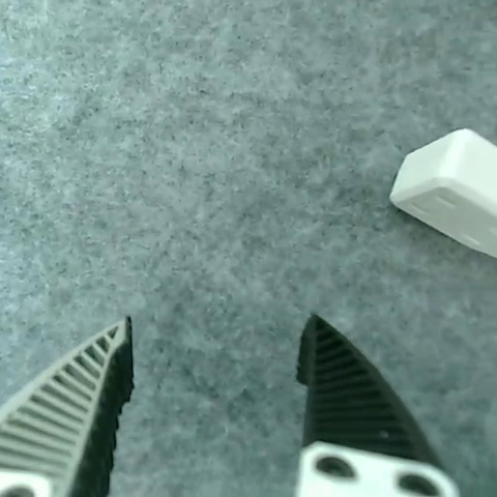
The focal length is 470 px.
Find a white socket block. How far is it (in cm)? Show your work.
Location: (463, 191)
Endpoints: (444, 234), (493, 144)
Size in pixels = sqrt((493 - 444)^2 + (234 - 144)^2) = 102 px
True size ≈ 3.4 cm
Distance = focal length * true size / size in pixels = 470 * 3.4 / 102 = 15.7 cm
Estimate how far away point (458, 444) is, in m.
0.16
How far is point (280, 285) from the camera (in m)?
0.16
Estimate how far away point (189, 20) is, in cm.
18.0
